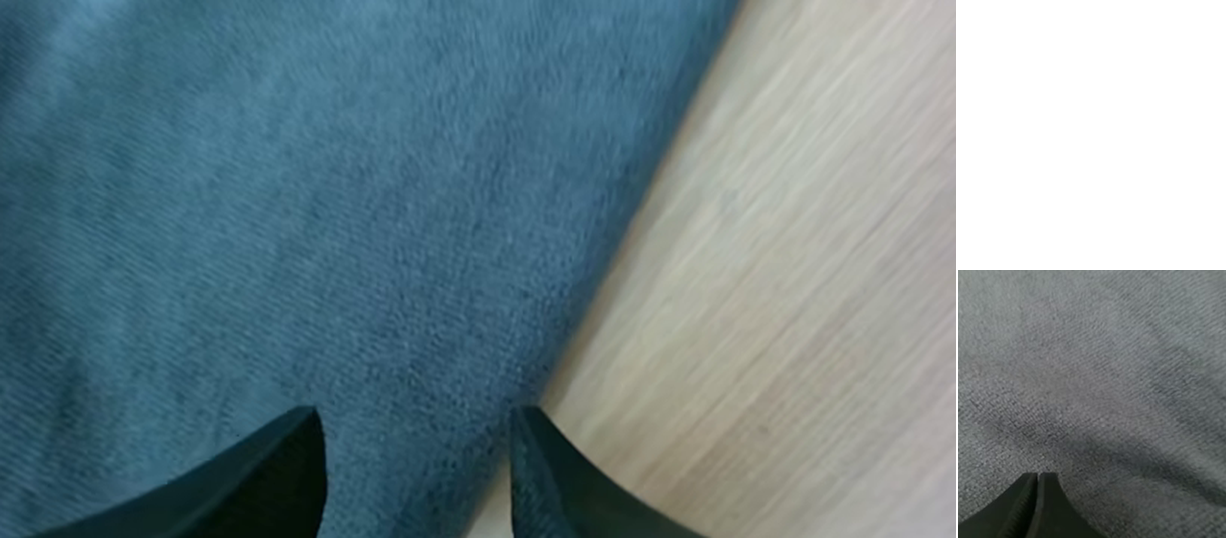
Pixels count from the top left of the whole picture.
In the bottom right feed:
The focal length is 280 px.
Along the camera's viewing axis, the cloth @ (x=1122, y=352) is 6 inches out.
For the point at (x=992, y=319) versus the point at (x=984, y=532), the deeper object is the point at (x=992, y=319).
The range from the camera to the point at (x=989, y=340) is 6 inches.
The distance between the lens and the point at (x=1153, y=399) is 5 inches.
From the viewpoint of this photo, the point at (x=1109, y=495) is 5 inches away.
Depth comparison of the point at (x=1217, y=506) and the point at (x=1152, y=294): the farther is the point at (x=1152, y=294).
